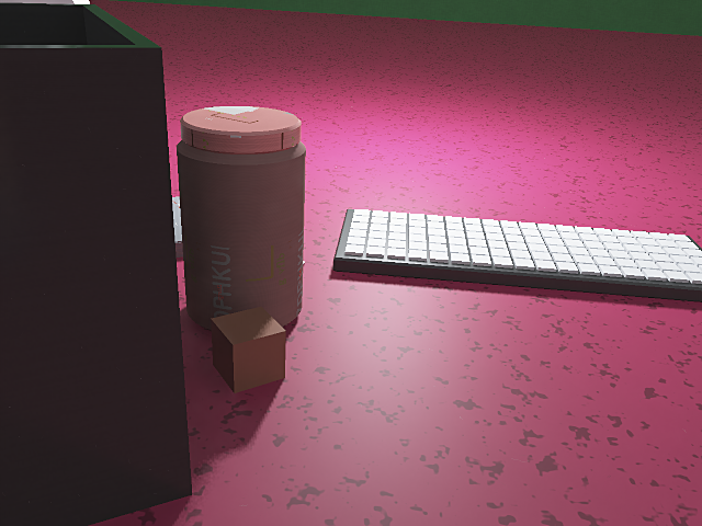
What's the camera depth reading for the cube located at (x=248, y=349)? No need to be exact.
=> 40 cm
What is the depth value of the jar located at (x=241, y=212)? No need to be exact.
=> 42 cm
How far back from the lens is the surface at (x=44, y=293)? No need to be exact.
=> 26 cm
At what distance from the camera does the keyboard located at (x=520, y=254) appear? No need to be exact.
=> 59 cm
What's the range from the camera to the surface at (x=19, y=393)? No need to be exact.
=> 27 cm
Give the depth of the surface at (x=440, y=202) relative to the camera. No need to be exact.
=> 76 cm
